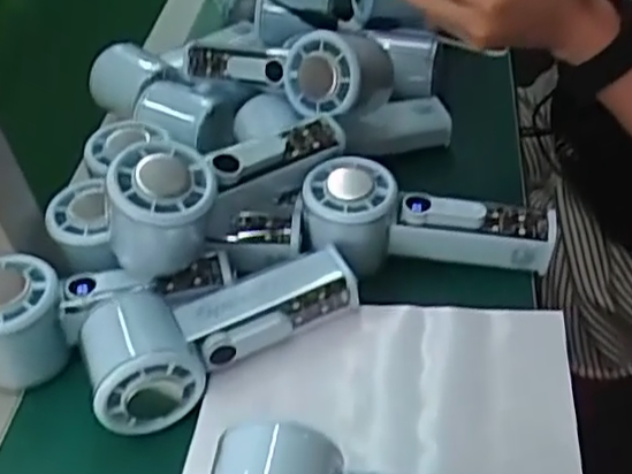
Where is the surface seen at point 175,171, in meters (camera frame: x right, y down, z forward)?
(-0.078, -0.036, 0.429)

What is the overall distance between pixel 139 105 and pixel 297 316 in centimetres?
23.8

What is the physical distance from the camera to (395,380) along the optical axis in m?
0.426

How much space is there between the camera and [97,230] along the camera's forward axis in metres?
0.456

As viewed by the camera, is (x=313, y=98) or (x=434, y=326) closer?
(x=434, y=326)

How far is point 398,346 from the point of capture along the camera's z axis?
0.441 m

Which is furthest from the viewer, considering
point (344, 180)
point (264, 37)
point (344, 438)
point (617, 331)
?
point (617, 331)

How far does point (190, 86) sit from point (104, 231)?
17.8 cm

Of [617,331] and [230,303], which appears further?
[617,331]

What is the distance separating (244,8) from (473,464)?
49.5cm

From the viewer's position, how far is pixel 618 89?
53.7 cm

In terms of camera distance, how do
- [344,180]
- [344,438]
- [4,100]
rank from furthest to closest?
[4,100] → [344,180] → [344,438]

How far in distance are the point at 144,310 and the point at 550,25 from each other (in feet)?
1.190

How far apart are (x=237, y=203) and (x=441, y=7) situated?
0.709 feet

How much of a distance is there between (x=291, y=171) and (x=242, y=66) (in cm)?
11.6

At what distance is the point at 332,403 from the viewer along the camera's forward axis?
0.419m

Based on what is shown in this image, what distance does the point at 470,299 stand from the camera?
1.613 feet

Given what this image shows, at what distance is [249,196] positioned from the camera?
474 millimetres

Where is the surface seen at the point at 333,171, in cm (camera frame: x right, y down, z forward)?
(1.1, -4.1, 48.5)

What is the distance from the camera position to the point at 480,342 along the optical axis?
43.9 centimetres

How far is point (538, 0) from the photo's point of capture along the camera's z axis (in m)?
0.536

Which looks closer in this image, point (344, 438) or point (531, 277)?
point (344, 438)

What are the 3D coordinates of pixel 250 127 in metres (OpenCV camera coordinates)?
(-0.046, -0.078, 0.545)
